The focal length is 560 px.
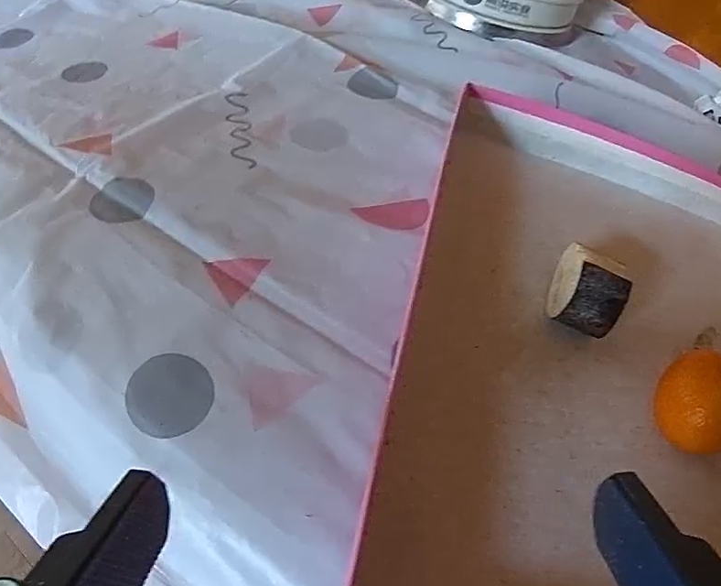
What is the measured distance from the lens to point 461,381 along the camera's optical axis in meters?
0.196

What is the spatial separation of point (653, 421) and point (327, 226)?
15.8cm

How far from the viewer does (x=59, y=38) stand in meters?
0.336

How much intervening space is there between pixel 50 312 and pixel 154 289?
43 millimetres

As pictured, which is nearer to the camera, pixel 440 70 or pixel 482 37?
pixel 440 70

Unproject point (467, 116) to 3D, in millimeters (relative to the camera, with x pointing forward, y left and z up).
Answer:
(294, -58, 97)

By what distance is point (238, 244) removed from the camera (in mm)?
226

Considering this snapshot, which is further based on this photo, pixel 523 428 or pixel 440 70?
pixel 440 70

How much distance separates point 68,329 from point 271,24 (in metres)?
0.256

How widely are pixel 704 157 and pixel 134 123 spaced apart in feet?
1.197

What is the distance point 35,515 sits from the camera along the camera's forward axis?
169 mm

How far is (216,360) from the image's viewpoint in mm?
189

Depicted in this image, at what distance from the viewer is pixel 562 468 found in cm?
17.9

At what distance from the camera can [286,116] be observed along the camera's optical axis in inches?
11.59

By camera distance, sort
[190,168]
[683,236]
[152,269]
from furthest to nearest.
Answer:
1. [683,236]
2. [190,168]
3. [152,269]

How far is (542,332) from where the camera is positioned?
217mm

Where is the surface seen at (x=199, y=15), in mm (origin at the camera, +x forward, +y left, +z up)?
(367, 120, 205)

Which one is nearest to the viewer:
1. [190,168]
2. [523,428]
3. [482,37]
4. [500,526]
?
[500,526]

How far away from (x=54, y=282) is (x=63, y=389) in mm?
46

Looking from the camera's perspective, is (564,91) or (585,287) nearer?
(585,287)

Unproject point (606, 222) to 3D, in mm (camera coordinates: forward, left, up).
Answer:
(272, -128, 37)

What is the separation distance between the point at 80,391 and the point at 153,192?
10.0cm

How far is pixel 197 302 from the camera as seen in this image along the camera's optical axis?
0.666 feet
